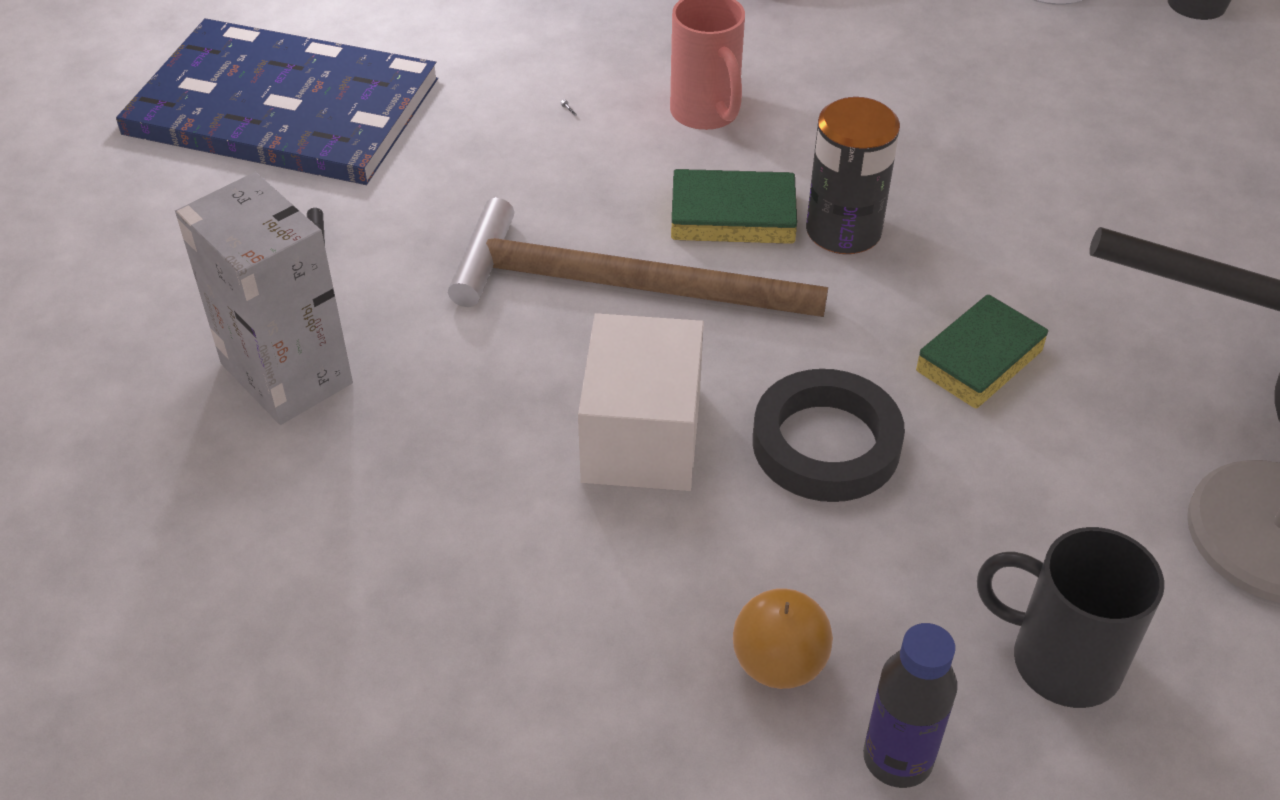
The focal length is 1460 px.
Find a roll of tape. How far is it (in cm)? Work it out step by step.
Position in the image: (818, 472)
Edge pixels: (754, 420), (900, 449)
Size in pixels = √((900 - 754)² + (449 - 420)²) = 149 px
Physical size ≈ 11.0 cm
Distance = focal length · physical size / size in pixels = 1460 · 11.0 / 149 = 107.8 cm
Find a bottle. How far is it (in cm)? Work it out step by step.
Position in the image: (912, 707)
Edge pixels: (876, 695), (949, 715)
Size in pixels = √((949 - 876)² + (715 - 695)²) = 76 px
Physical size ≈ 4.4 cm
Distance = focal length · physical size / size in pixels = 1460 · 4.4 / 76 = 84.5 cm
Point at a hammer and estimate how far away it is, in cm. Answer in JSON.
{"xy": [615, 271], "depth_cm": 120.8}
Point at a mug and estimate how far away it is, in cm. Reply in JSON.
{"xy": [706, 62], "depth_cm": 131.6}
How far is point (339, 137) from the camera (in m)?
1.329
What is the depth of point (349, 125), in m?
1.341
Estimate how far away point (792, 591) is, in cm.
95.5
